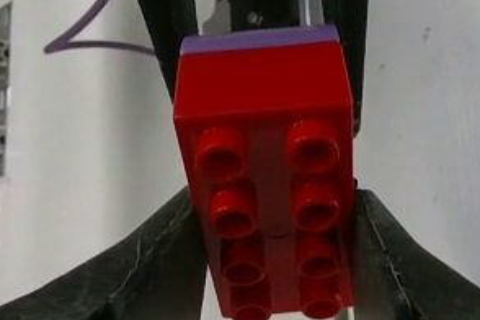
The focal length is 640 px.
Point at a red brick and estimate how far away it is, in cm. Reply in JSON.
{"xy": [265, 177], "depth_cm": 12.2}
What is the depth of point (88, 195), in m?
0.690
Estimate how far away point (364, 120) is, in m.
0.471
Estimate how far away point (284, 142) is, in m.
0.116
